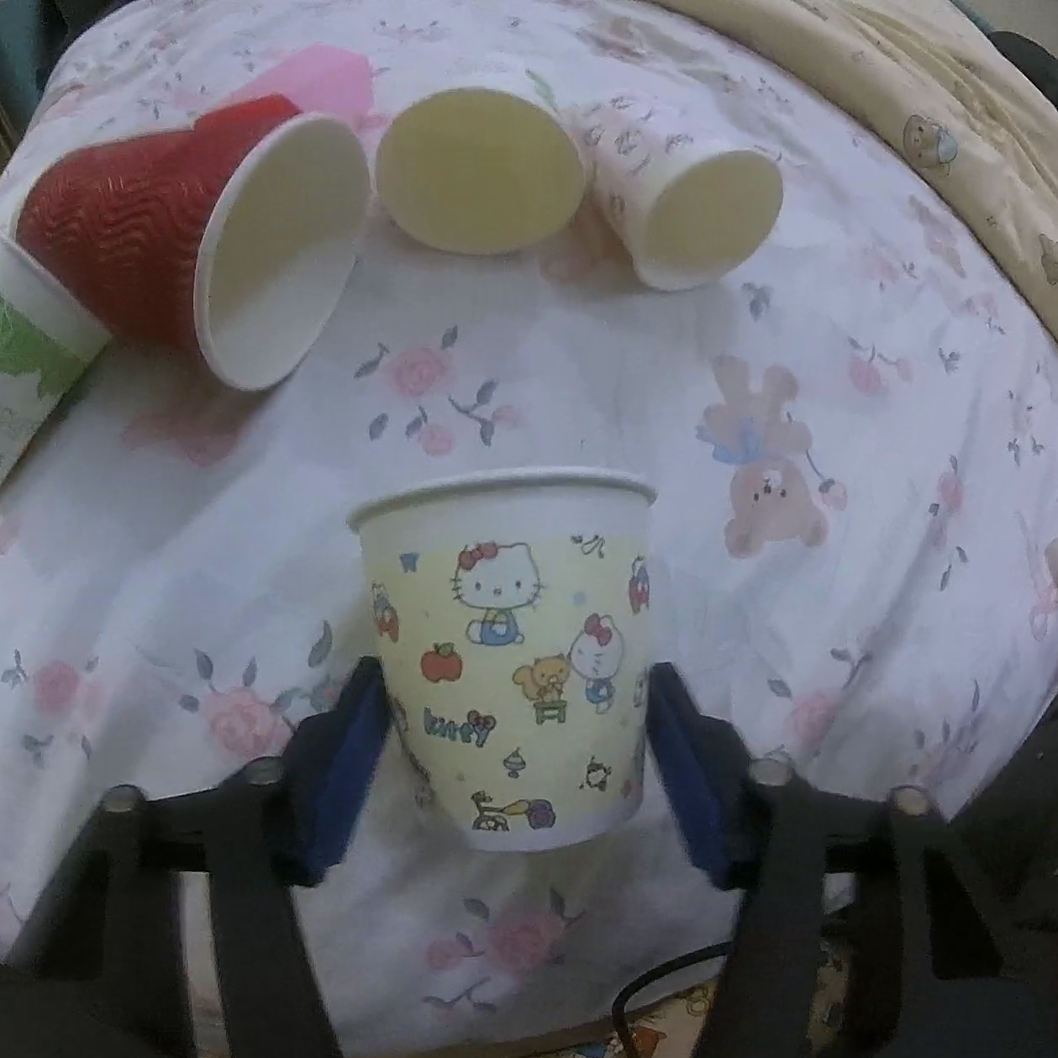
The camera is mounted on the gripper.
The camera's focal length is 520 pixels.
If the robot picked up the plain cup at (481, 168) and carried it over to the paper cup at (509, 593), would it move up or down in the image? -> down
Is the paper cup at (509, 593) too wide to fit in the gripper, which opens to 0.9 inches? (yes/no) -> yes
If the robot picked up the paper cup at (509, 593) and set it down at the plain cup at (481, 168), would the object move farther from the camera or closer to the camera? -> farther
